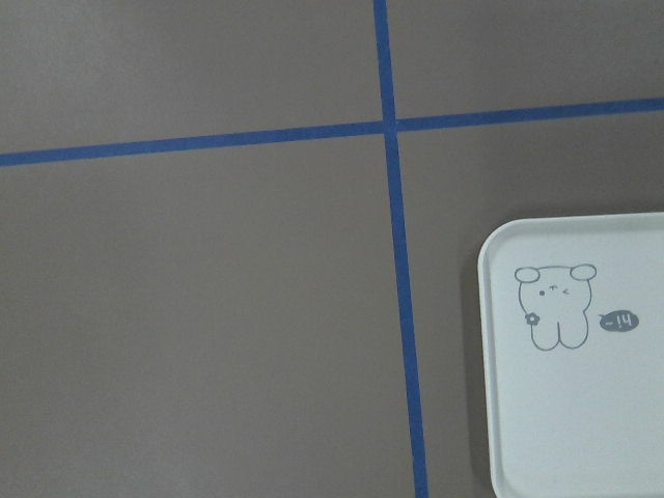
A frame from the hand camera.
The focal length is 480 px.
Operator: What distance separates pixel (191, 474) from the camera? In cm, please.
Robot: Approximately 36.7 cm
Operator: Pixel (162, 477) is less than 20 cm from camera, true? Return a boolean.
Robot: False
Operator: Under 60 cm from the camera, pixel (490, 419)? Return a boolean.
Robot: True
Operator: Estimate the distance that separates pixel (573, 285) and pixel (501, 202). In cm, please.
Robot: Approximately 8.1 cm
Operator: Pixel (25, 191) — depth? In cm, please.
Robot: Approximately 37.7 cm
Operator: Would you say pixel (501, 202) sits under 80 cm away from the camera? Return a boolean.
Robot: True
